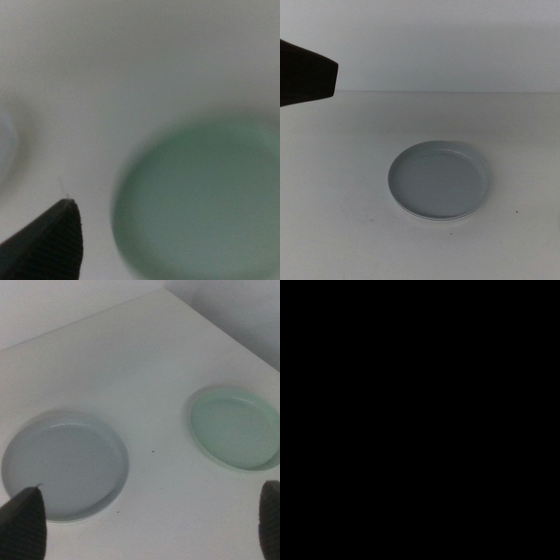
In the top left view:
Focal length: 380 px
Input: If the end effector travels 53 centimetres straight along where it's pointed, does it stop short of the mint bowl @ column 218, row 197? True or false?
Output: false
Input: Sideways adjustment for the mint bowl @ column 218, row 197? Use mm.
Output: right 34 millimetres
